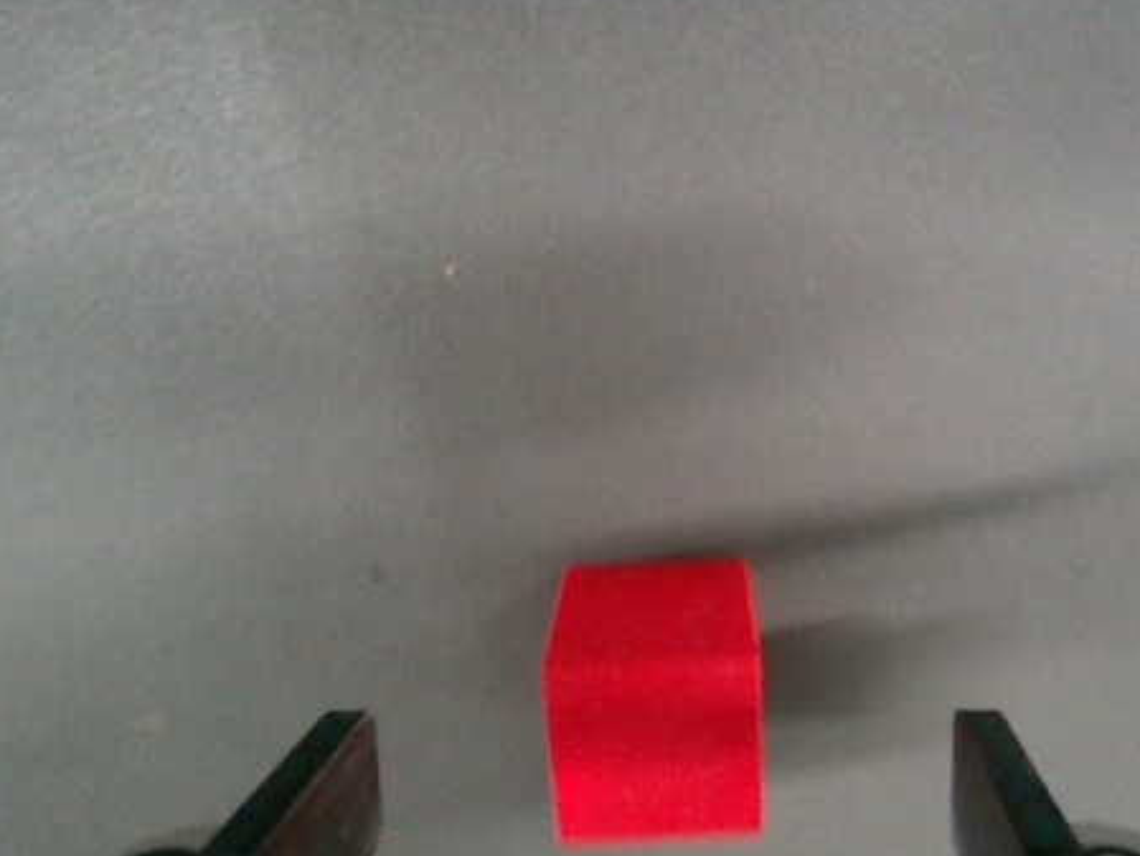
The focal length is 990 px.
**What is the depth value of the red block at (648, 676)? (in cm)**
15.4 cm

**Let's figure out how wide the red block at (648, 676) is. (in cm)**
3.4 cm

